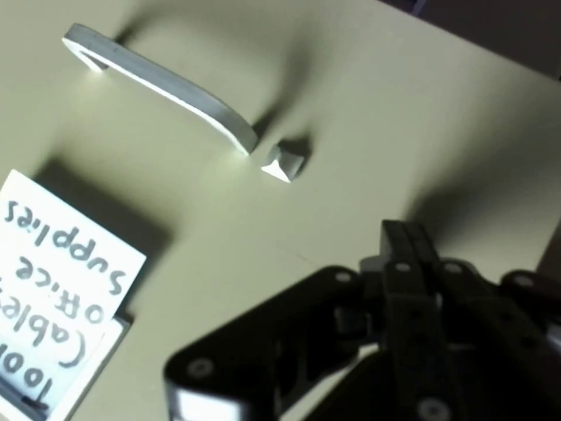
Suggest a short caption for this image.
Gripper near a metal handle and handwritten labels

Tell me the distance from the camera to the note at (40, 286).
21.8 centimetres

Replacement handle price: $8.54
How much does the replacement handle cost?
$8.54

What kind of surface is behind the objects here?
A plain, pale beige surface

Judging from the image, how far is the small faceted knob at (284, 162) from the point at (232, 211)?
3.6 centimetres

Depth estimate for the small faceted knob at (284, 162), please.
20.7 centimetres

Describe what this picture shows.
A black robotic gripper is in front of a pale surface that has a silvery bar handle, a small faceted metal piece and white handwritten labels on it.

Using depth, how far is the note at (40, 286) from the spot at pixel (177, 240)?
6.9 centimetres

